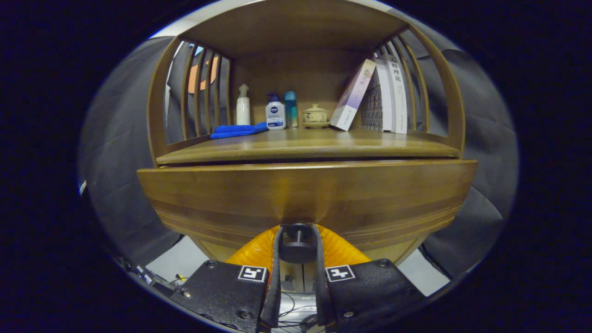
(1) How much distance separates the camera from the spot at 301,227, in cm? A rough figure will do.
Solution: 14 cm.
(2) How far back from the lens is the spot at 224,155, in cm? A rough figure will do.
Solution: 16 cm.
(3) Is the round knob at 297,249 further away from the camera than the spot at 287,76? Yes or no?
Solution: No.
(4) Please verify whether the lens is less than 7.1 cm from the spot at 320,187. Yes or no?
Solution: No.
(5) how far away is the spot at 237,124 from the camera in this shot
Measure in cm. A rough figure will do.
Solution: 44 cm.
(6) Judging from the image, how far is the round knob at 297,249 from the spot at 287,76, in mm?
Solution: 545 mm.
